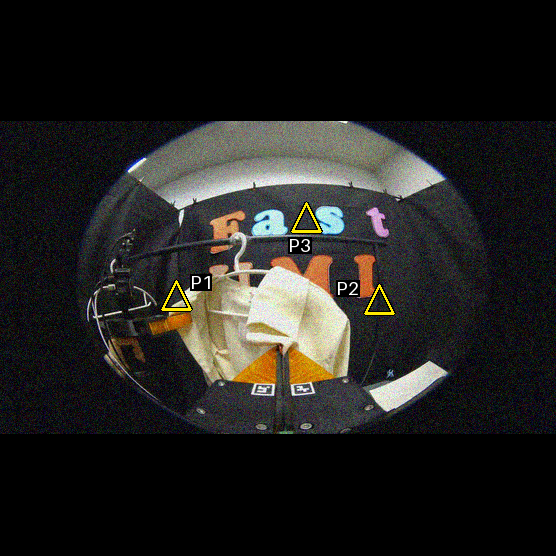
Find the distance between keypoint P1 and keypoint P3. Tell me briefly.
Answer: Around 122.7 centimetres.
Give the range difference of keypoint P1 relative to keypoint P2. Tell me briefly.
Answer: 49.3 centimetres, approximately.
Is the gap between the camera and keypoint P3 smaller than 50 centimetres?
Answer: no
